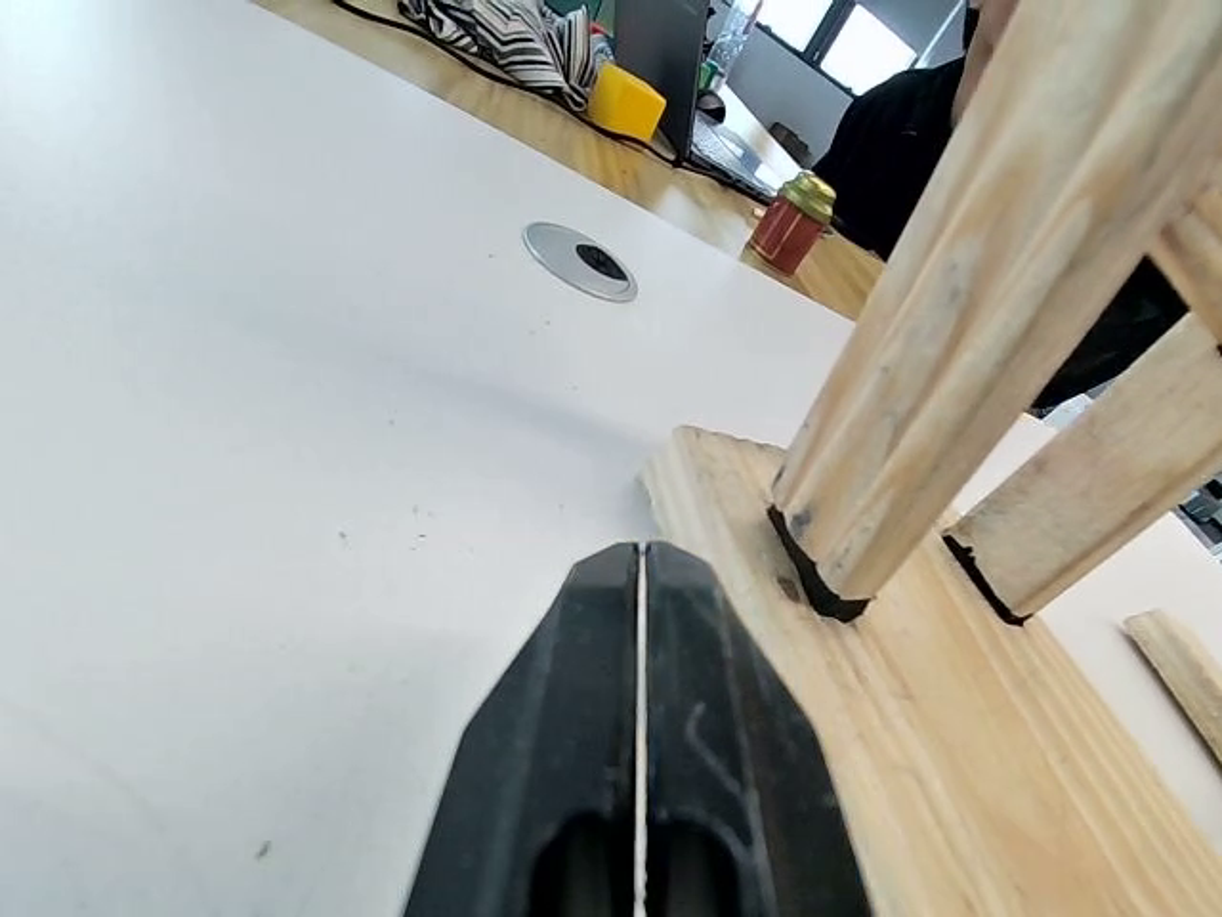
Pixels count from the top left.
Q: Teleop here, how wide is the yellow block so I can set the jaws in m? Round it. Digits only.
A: 0.06
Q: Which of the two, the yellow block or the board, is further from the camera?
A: yellow block
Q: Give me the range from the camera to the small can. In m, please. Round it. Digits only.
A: 0.50
